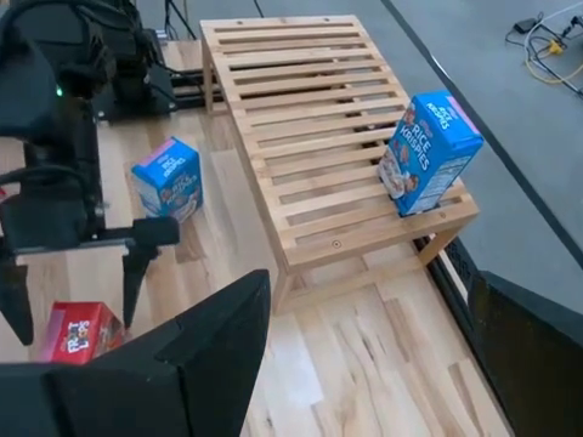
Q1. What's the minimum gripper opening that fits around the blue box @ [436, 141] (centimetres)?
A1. 8.1 cm

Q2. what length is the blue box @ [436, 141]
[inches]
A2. 5.0 in

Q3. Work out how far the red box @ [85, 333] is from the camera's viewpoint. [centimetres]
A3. 36.4 cm

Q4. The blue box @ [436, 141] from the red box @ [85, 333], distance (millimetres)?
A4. 381 mm

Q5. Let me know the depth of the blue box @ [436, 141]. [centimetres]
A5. 37.9 cm

